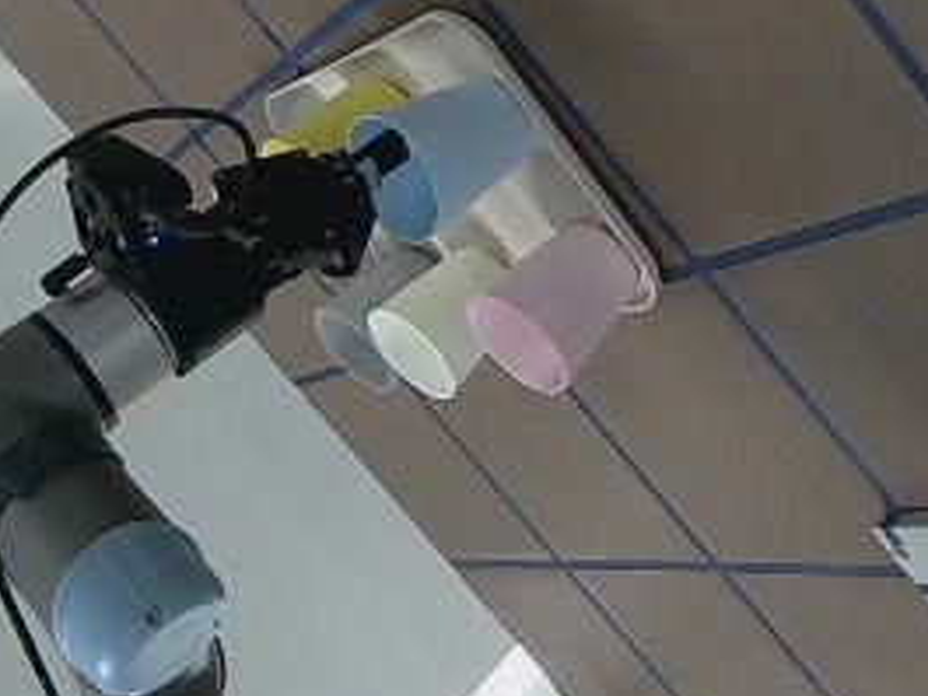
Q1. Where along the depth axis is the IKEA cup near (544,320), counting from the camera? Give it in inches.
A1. 36.5

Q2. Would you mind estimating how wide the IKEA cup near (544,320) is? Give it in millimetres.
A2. 63

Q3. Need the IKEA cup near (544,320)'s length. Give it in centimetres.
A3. 9.7

